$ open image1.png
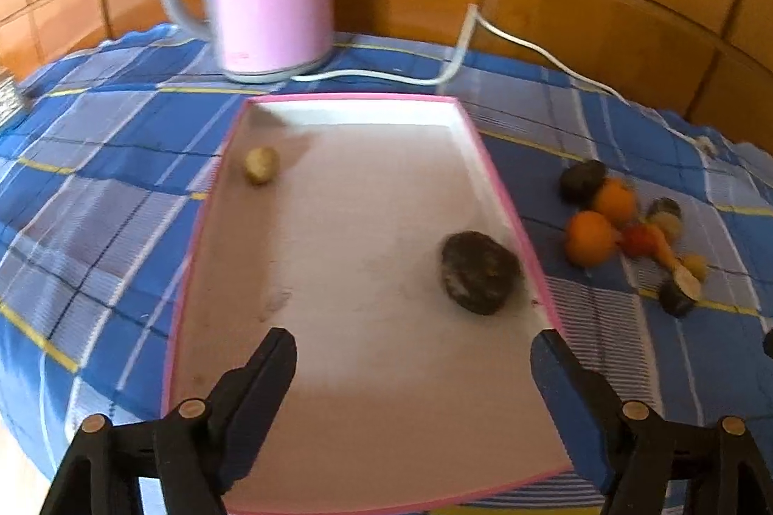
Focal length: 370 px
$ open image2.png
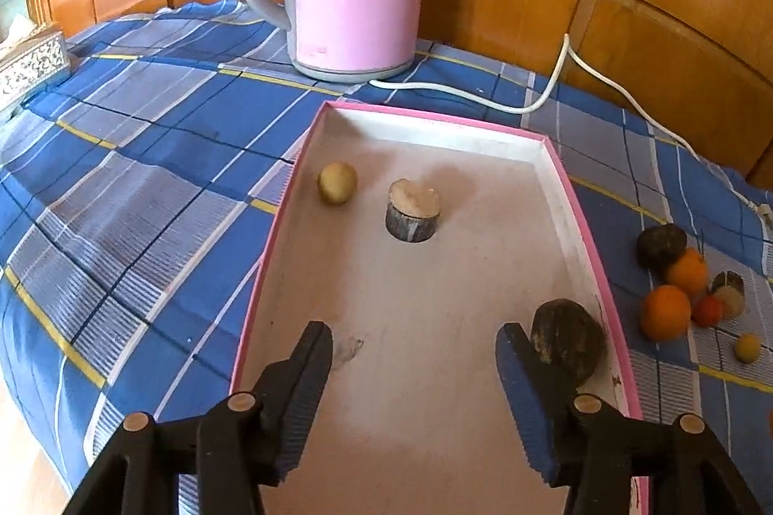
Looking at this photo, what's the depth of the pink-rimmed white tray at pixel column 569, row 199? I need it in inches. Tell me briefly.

The depth is 9.6 inches.

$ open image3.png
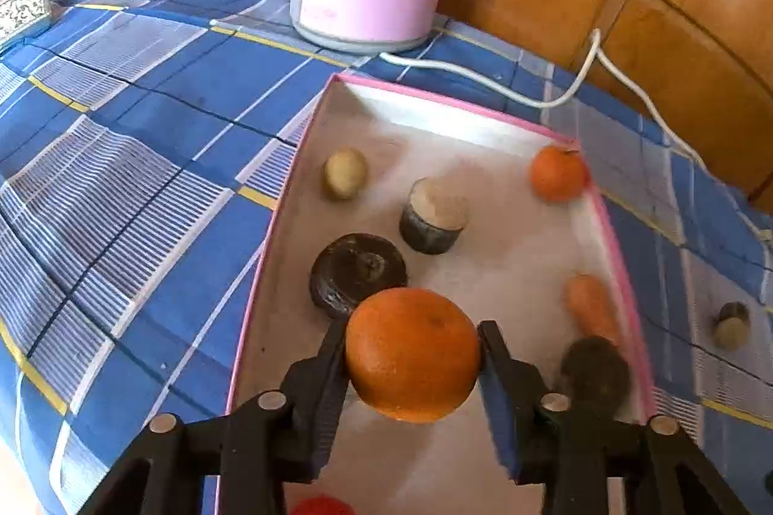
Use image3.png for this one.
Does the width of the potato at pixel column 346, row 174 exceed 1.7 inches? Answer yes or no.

No.

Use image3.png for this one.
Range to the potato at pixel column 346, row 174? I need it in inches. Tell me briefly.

7.4 inches.

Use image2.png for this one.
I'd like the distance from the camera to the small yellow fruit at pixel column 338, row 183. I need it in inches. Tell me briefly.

9.0 inches from the camera.

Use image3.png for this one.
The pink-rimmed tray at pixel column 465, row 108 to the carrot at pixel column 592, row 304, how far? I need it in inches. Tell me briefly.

Around 5.9 inches, point to point.

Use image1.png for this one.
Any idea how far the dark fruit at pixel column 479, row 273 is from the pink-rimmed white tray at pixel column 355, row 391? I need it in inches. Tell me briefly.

It comes to 3.5 inches.

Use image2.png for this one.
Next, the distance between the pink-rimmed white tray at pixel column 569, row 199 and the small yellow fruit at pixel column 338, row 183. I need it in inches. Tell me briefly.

roughly 6.2 inches

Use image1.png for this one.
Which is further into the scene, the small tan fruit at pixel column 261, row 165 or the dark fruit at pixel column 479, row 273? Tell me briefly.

Farther: the small tan fruit

